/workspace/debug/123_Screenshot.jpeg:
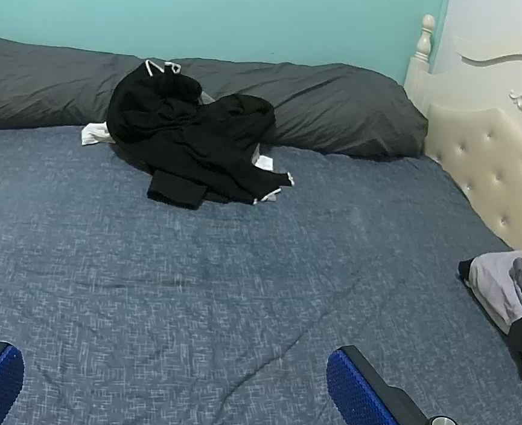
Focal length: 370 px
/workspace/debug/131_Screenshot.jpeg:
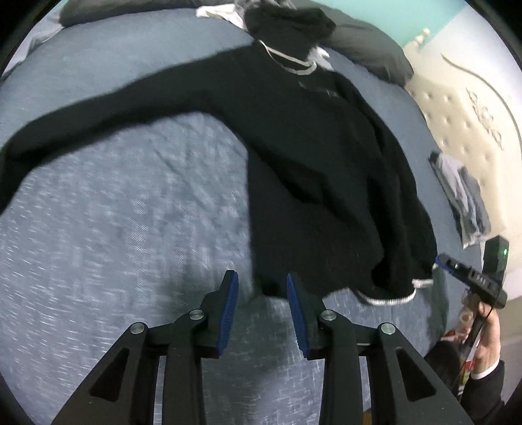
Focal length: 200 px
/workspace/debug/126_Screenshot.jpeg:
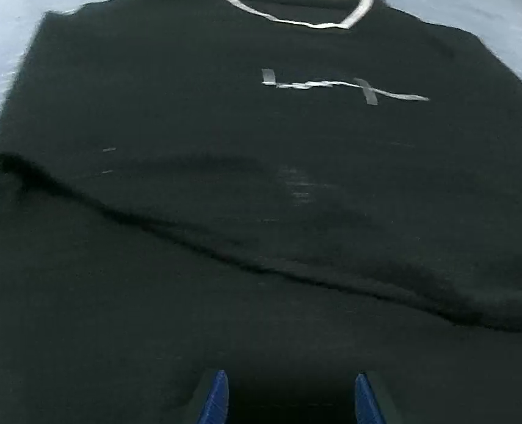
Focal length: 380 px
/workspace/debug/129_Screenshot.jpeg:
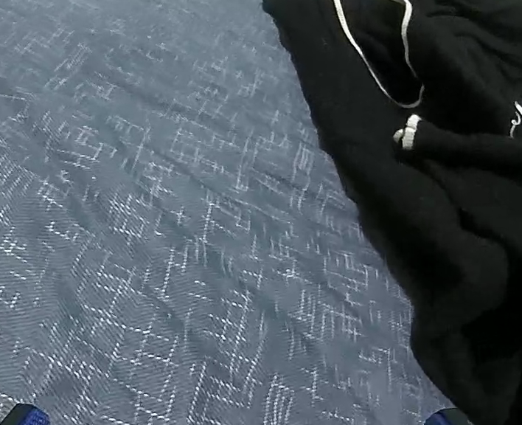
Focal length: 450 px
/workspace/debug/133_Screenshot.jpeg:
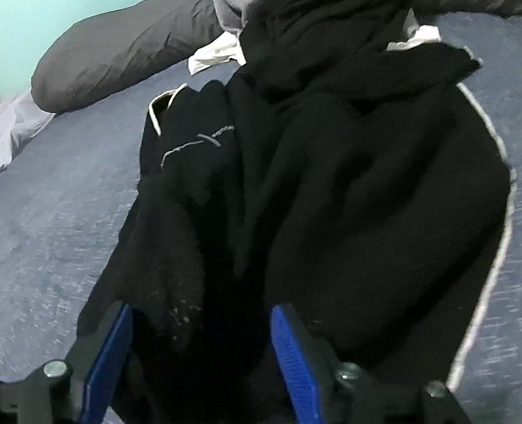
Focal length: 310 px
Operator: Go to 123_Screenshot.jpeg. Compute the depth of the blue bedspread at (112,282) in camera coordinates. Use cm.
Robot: 55.7 centimeters
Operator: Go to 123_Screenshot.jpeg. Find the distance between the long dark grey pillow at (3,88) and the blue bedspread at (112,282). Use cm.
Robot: 71.7 centimeters
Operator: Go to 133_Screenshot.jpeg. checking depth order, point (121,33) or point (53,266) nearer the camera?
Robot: Point (53,266)
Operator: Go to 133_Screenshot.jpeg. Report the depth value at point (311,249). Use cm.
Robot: 18.7 centimeters
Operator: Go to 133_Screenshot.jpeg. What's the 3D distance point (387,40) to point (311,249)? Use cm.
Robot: 41.7 centimeters
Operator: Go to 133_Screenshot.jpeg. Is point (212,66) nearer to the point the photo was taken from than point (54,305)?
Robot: No
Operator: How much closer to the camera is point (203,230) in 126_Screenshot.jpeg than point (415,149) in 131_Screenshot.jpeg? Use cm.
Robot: 34.0 centimeters
